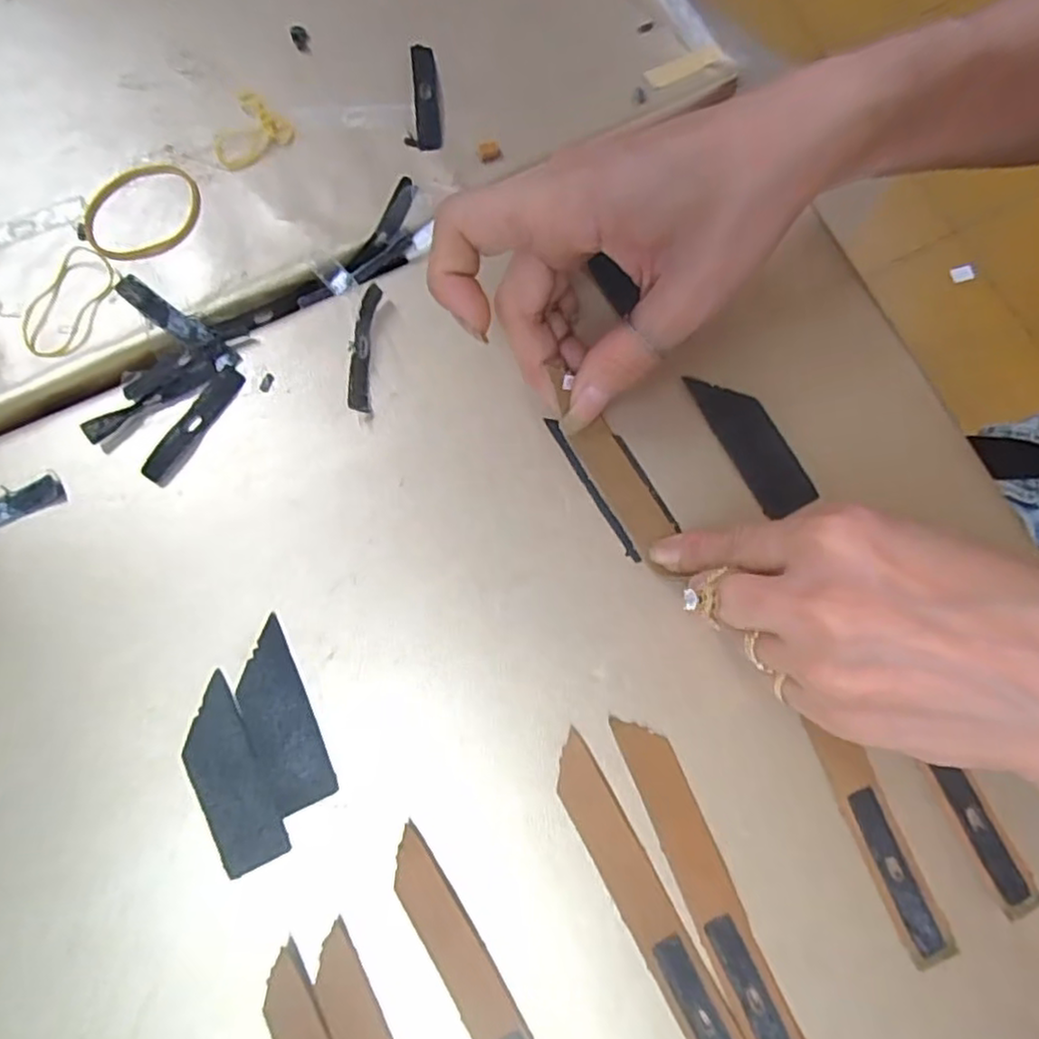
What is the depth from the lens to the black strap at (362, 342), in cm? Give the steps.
Edges: (370, 284), (359, 414)
Actual span across the line of sight ≈ 5.2 cm
Span in the image = √((370 − 359)² + (414 − 284)²) = 130 px
Focal length ≈ 680 px
Distance from the camera = focal length × actual span ÷ span in the image = 680 × 5.2 ÷ 130 = 27.2 cm
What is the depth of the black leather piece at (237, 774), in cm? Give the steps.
Edges: (209, 680), (278, 857)
Actual span across the line of sight ≈ 6.6 cm
Span in the image = √((278 − 209)² + (857 − 680)²) = 190 px
Distance from the camera = focal length × actual span ÷ span in the image = 680 × 6.6 ÷ 190 = 23.6 cm
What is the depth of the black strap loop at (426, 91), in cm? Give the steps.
Edges: (429, 47), (423, 151)
Actual span across the line of sight ≈ 4.6 cm
Span in the image = √((429 − 423)² + (151 − 47)²) = 104 px
Distance from the camera = focal length × actual span ÷ span in the image = 680 × 4.6 ÷ 104 = 30.1 cm
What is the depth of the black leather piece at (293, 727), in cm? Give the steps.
Edges: (269, 614), (332, 795)
Actual span across the line of sight ≈ 6.7 cm
Span in the image = √((332 − 269)² + (795 − 614)²) = 192 px
Distance from the camera = focal length × actual span ÷ span in the image = 680 × 6.7 ÷ 192 = 23.7 cm
